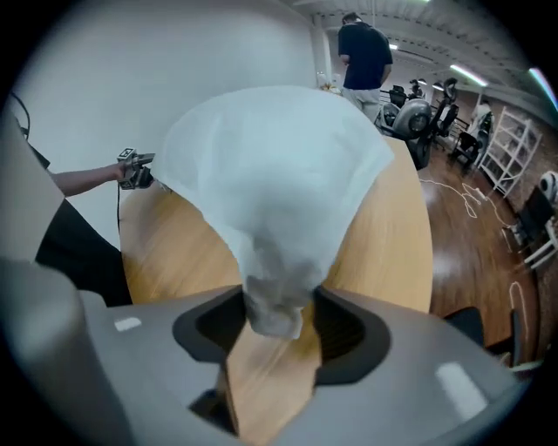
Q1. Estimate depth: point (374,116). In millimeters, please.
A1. 949 mm.

